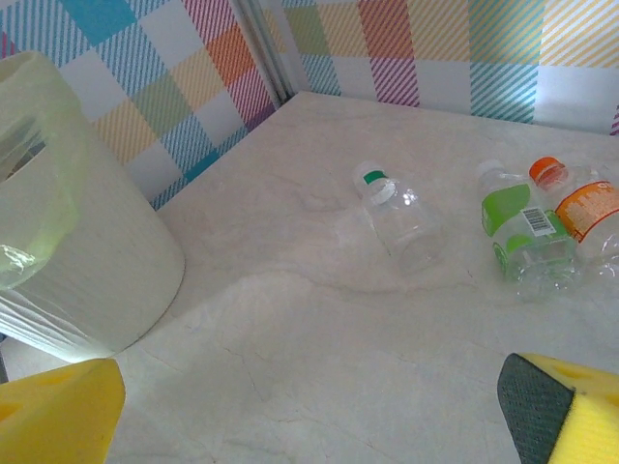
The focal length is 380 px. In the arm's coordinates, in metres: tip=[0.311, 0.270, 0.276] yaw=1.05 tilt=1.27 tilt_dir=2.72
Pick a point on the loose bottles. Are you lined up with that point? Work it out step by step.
Loose bottles: at (527, 237)
Where the gripper would land if it went straight down: below the image
Error right in the image ≈ 0.139 m
Error up in the image ≈ 0.192 m
Image right, in the arm's axes = (cos(yaw), sin(yaw)) = (cos(1.05), sin(1.05)) = (0.498, 0.867)
Image up, in the arm's axes = (-sin(yaw), cos(yaw)) = (-0.867, 0.498)
Move = error right × image right + error up × image up = 0.139 × (0.498, 0.867) + 0.192 × (-0.867, 0.498) = (-0.097, 0.216) m
Goal = tip + move = (0.311, 0.270) + (-0.097, 0.216) = (0.214, 0.486) m
Distance to move = √((-0.097)² + 0.216²) = 0.237 m
Lined up (within 0.02 m)? 0.237 ≥ 0.02, so no
